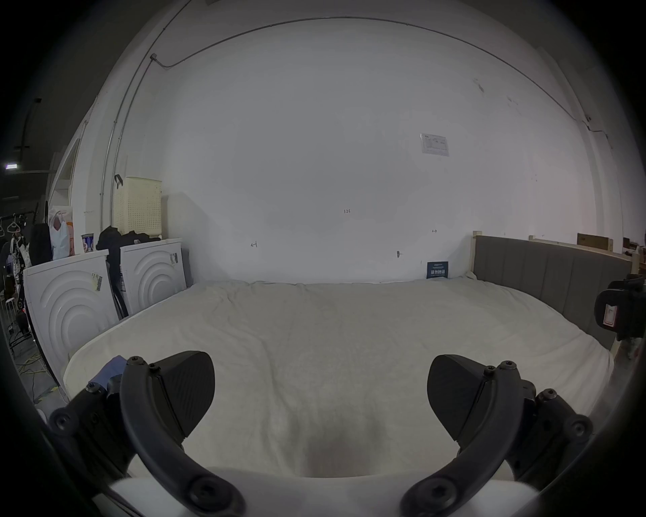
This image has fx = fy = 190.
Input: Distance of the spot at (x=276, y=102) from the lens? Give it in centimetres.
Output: about 109.5 cm
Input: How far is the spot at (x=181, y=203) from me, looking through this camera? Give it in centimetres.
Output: about 128.3 cm
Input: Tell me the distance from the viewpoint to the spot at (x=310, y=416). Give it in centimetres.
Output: about 29.0 cm
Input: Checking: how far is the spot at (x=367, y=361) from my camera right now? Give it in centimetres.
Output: about 45.7 cm
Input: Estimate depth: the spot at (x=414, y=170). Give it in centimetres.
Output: about 112.8 cm
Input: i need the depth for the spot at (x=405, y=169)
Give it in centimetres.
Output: about 113.2 cm
